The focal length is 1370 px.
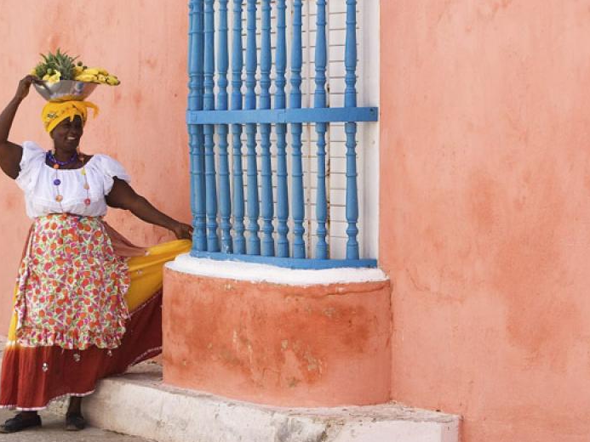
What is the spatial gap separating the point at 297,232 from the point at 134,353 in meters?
1.29

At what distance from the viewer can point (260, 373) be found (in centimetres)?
567

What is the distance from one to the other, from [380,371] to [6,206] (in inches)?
123

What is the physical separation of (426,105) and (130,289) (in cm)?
187

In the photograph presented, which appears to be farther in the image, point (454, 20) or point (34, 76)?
point (34, 76)

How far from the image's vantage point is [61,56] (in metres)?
6.22

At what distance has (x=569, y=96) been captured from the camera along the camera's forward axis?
483cm

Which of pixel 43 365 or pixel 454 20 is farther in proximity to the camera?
pixel 43 365

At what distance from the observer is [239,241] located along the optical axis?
5935 millimetres

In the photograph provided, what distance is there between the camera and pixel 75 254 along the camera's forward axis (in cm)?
623

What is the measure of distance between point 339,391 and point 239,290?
61 cm

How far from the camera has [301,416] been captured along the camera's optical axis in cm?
540

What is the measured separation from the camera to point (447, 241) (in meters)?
5.33

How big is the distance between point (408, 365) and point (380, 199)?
2.27 ft

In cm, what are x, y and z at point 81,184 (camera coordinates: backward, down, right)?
(-622, -17, -98)

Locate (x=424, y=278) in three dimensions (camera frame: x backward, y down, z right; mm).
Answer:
(-5443, 229, 515)

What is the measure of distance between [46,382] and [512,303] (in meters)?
2.26

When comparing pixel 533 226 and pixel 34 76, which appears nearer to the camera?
pixel 533 226

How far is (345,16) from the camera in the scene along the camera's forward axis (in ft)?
18.3

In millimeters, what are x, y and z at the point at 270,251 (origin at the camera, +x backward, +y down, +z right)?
(-5804, 128, -105)

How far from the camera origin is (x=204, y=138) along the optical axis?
6.06m
